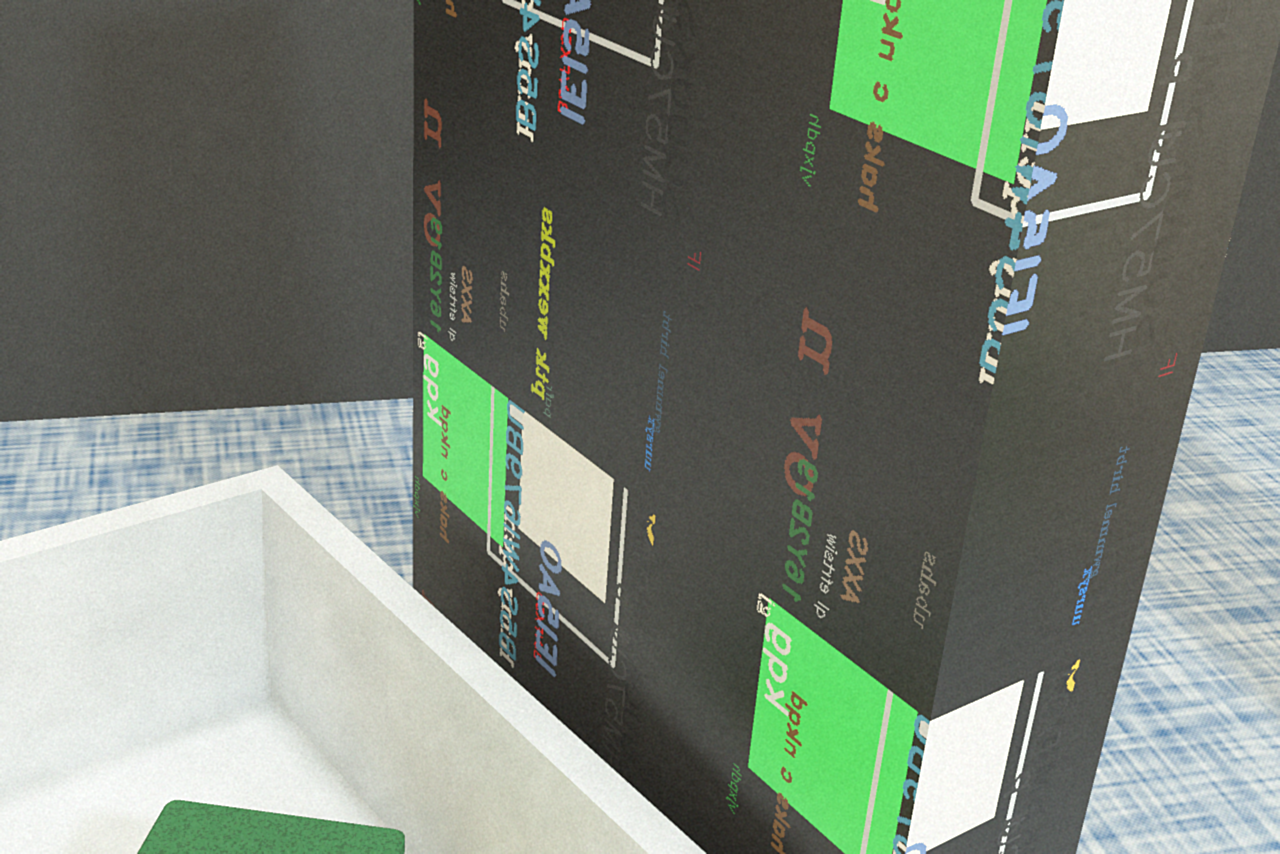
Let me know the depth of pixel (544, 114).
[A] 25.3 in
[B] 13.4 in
B
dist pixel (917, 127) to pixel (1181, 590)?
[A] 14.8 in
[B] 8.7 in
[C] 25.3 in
A
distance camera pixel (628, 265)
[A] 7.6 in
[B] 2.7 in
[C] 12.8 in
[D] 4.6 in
C
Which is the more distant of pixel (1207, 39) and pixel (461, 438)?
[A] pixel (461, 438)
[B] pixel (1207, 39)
A
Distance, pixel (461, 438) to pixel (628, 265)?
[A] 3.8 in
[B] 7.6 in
A
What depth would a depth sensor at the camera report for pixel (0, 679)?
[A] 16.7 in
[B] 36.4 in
A
